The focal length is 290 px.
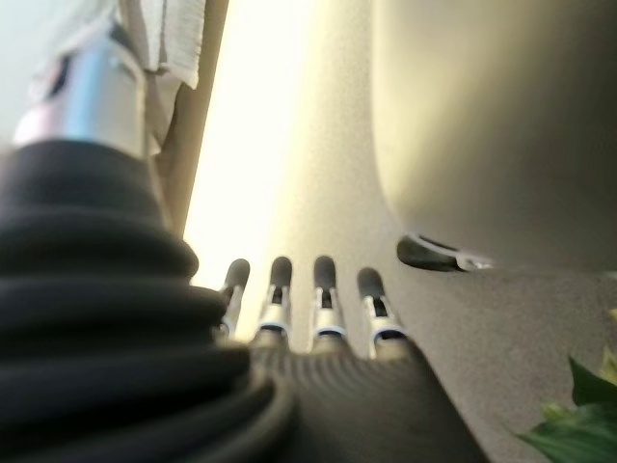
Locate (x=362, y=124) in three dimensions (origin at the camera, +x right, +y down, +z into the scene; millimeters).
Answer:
(164, -231, 624)

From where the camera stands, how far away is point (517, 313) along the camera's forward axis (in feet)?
1.720

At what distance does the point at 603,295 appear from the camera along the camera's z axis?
0.478m

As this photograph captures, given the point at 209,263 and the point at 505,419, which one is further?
the point at 209,263

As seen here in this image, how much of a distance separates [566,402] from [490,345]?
0.482ft

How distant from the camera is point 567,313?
0.497m

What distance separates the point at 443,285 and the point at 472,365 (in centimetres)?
15.7

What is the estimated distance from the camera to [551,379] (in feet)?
1.647

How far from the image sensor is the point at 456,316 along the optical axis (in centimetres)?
56.0

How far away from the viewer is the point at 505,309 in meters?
0.531

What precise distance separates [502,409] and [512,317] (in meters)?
0.172

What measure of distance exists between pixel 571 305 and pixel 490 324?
0.426 feet

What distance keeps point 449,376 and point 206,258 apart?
58.5cm

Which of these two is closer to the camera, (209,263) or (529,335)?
(529,335)

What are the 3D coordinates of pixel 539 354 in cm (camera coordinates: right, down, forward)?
(45.1, 22.0, 51.0)

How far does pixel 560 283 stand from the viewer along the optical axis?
1.647ft

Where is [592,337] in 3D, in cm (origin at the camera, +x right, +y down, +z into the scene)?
(52.3, 18.1, 48.2)

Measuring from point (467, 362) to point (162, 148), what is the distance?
700 mm

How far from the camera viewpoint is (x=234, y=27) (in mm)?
611

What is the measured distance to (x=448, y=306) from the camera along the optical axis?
56.5 cm

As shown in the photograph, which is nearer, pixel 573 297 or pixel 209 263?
pixel 573 297
